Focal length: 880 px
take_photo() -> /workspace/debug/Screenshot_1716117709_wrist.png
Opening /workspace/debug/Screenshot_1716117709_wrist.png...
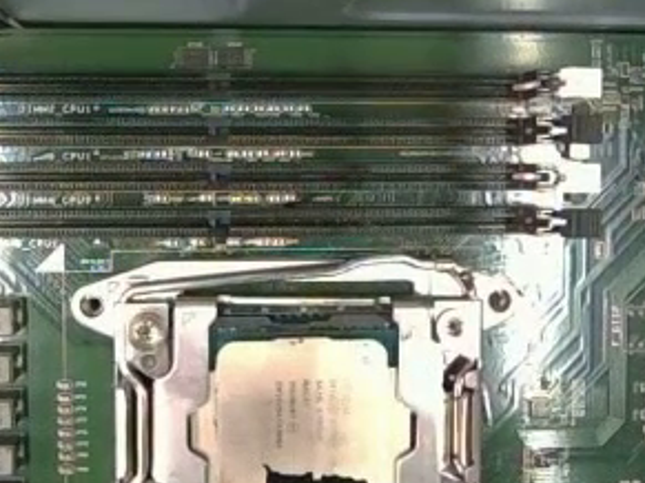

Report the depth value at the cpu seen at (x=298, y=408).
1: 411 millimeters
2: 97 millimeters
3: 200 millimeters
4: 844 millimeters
3: 200 millimeters
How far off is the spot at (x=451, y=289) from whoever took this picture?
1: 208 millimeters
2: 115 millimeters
1: 208 millimeters
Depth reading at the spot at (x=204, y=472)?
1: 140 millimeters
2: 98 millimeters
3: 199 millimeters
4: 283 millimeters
3: 199 millimeters
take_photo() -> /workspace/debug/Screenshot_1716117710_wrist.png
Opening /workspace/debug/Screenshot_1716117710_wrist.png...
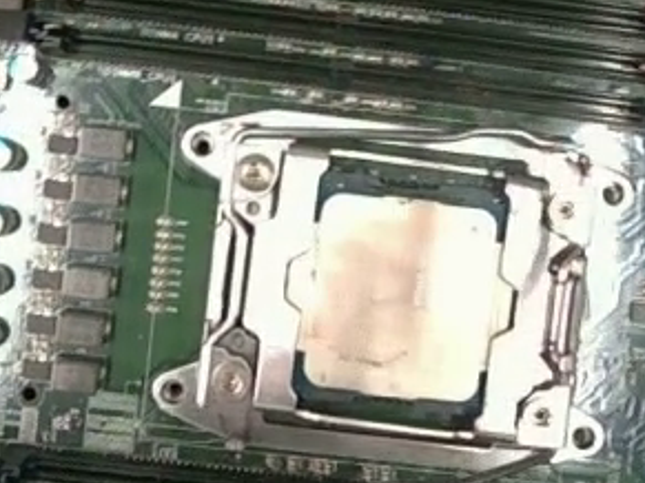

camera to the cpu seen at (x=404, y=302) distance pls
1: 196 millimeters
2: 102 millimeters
1: 196 millimeters
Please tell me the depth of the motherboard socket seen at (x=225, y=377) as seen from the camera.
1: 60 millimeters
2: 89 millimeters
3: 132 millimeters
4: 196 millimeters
4: 196 millimeters
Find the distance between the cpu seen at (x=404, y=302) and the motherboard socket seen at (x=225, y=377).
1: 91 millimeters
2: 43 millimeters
2: 43 millimeters
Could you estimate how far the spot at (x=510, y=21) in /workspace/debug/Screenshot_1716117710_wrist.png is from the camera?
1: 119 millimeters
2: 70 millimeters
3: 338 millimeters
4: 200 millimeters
4: 200 millimeters
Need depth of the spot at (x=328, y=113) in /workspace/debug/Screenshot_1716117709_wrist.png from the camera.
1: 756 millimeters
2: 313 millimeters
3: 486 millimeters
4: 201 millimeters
4: 201 millimeters
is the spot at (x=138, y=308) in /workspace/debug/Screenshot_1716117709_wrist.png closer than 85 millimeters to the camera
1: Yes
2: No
2: No
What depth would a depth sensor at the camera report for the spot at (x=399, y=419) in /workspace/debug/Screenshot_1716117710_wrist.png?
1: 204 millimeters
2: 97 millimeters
1: 204 millimeters
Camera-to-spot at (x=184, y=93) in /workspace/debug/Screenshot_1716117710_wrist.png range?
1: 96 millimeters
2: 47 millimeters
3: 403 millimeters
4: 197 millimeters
4: 197 millimeters
